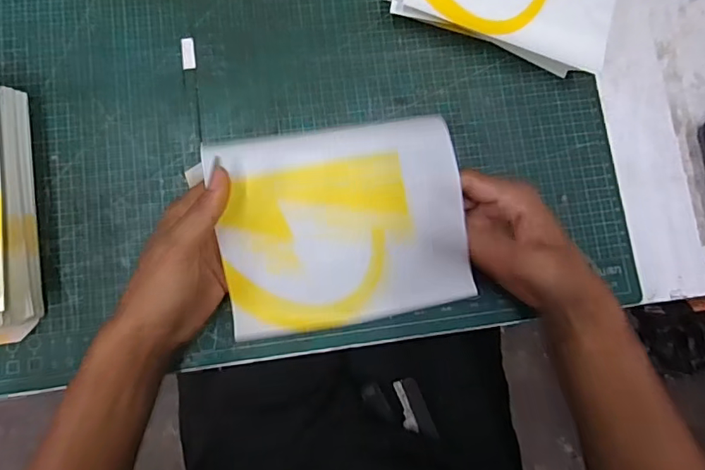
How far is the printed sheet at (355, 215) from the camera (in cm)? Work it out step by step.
Edges: (218, 244), (463, 208)
Actual size: about 17.7 cm
Apparent size = sqrt((463 - 218)^2 + (244 - 208)^2) = 248 px
Focal length: about 480 px
Depth = focal length * actual size / apparent size = 480 * 17.7 / 248 = 34.3 cm
